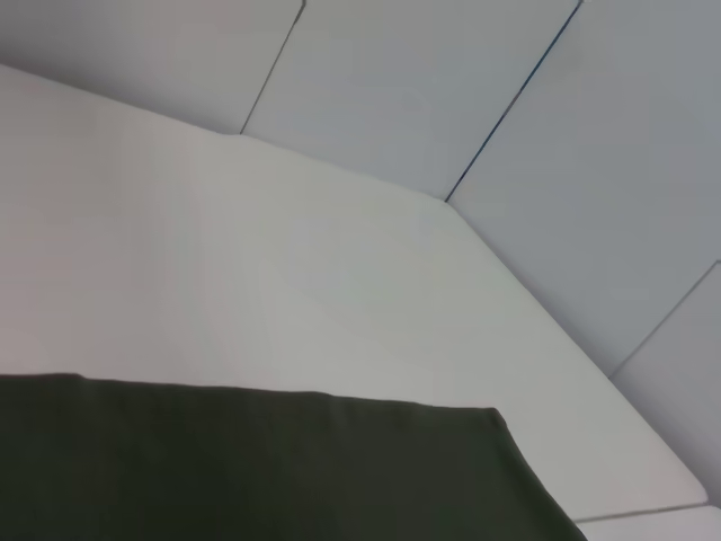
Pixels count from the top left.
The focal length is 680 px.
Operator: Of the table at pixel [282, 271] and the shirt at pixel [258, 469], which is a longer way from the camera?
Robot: table
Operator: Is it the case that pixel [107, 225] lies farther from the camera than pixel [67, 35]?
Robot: No.
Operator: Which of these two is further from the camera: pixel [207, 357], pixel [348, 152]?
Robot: pixel [348, 152]
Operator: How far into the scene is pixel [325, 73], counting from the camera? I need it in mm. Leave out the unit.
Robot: 901
